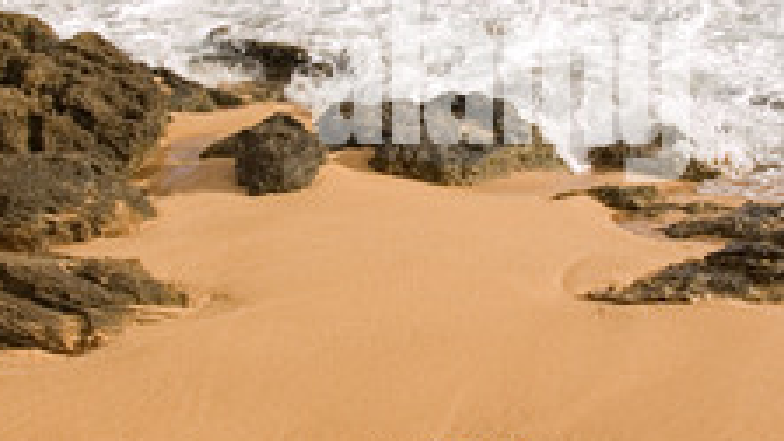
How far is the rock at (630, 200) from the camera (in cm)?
509.4
